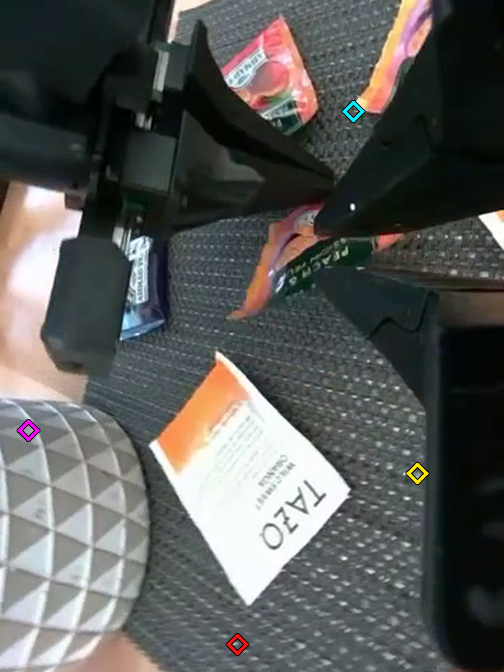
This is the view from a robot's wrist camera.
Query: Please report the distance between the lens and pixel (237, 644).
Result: 195 millimeters
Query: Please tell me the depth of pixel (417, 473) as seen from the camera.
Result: 163 millimeters
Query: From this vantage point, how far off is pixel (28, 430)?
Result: 210 millimeters
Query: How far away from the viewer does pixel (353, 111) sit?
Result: 206 millimeters
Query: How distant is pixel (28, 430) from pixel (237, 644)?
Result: 129 millimeters
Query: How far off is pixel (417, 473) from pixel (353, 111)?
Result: 161 millimeters
